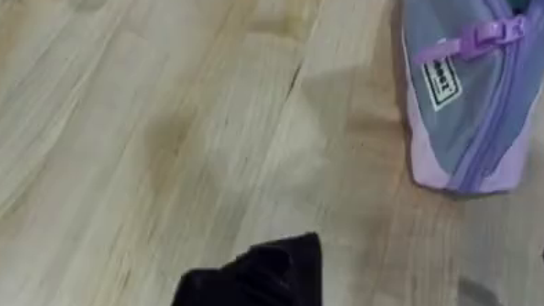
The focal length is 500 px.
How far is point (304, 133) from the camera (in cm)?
34.7
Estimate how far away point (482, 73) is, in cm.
27.9
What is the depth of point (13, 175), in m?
0.327
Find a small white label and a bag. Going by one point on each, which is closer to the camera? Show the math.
Small white label: pixel (439, 73), depth ~ 30.5 cm
Bag: pixel (479, 42), depth ~ 27.1 cm
Comparison: 27.1 < 30.5
Closer: bag
